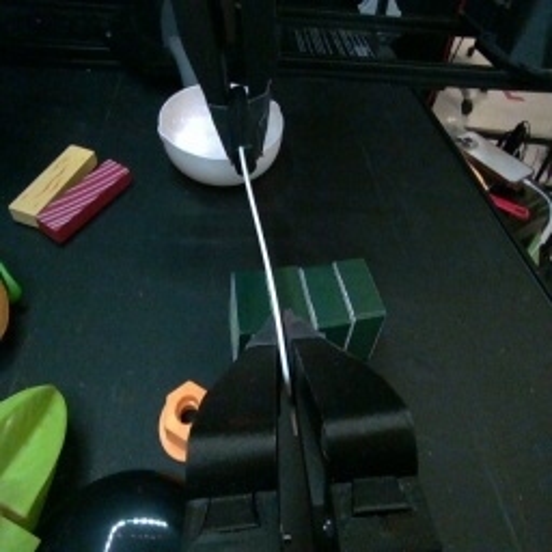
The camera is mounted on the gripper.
[request] By what amount is the point at (341, 33) deeper than the point at (443, 417)?
[reply] Approximately 36.5 centimetres.
[request] The point at (466, 335) is how far from the camera?
[reply] Close to 24.6 centimetres.
[request] Say the depth of the point at (436, 333).
[reply] About 24.5 centimetres.
[request] How much distance separates the camera from the point at (182, 404)?
[reply] I'd say 18.4 centimetres.
[request] Can you estimate how far the point at (443, 417) is from the point at (108, 221)?
[reply] They're about 27.0 centimetres apart.
[request] The point at (108, 221) is how far from the camera?
[reply] I'd estimate 27.6 centimetres.
[request] Tell me the distance between the point at (516, 255) and the point at (182, 404).
[reply] I get 29.7 centimetres.
